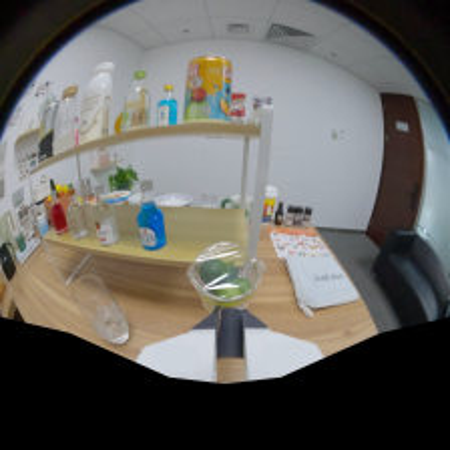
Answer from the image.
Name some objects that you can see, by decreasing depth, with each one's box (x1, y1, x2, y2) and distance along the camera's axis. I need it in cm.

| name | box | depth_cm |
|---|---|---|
| green potted plant | [108, 165, 139, 191] | 130.7 |
| clear glass bottle | [157, 84, 177, 127] | 23.8 |
| clear glass bottle | [94, 187, 119, 245] | 23.0 |
| blue liquid bottle | [137, 181, 167, 251] | 22.2 |
| clear drinking glass | [72, 273, 129, 344] | 21.4 |
| clear glass bottle | [121, 70, 151, 131] | 15.5 |
| yellow tin can | [185, 56, 233, 123] | 14.7 |

